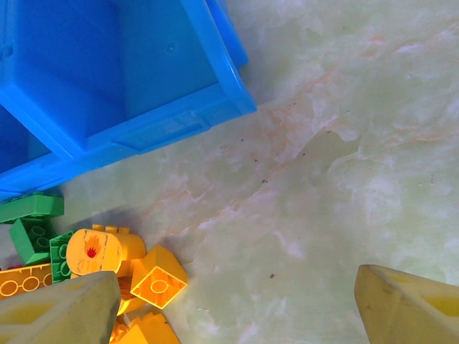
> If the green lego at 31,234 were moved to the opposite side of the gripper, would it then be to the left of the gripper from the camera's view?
no
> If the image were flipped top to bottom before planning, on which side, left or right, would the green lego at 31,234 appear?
left
